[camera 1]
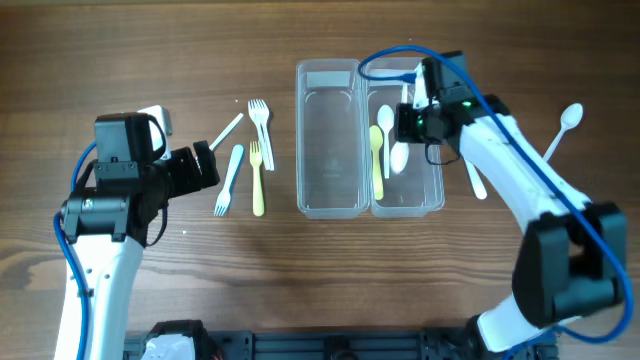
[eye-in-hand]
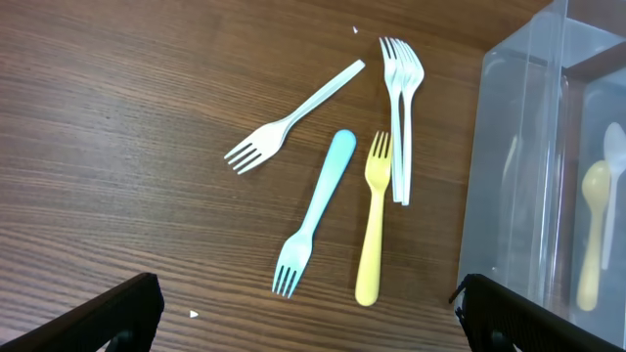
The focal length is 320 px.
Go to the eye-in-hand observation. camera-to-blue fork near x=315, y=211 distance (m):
0.287
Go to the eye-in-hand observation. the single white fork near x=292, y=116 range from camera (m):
0.292
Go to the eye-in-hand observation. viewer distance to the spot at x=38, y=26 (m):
0.260
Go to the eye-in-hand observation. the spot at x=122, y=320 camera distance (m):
0.077
